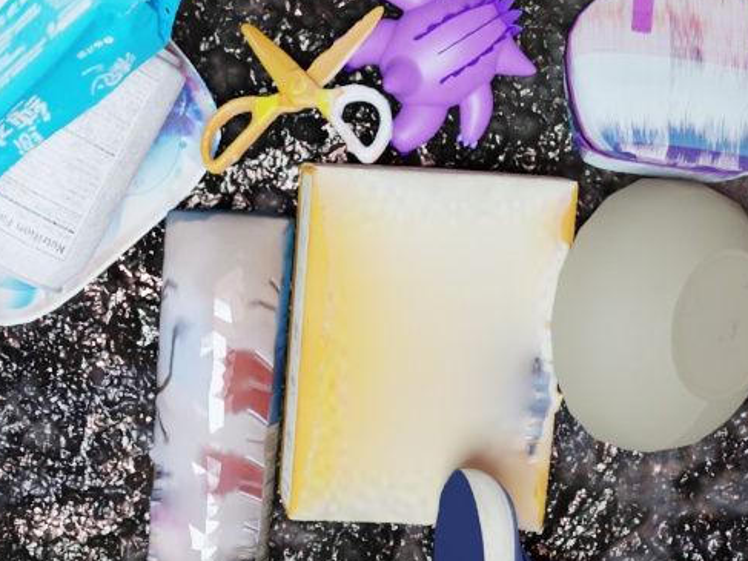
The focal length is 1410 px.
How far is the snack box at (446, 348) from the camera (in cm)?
77.9
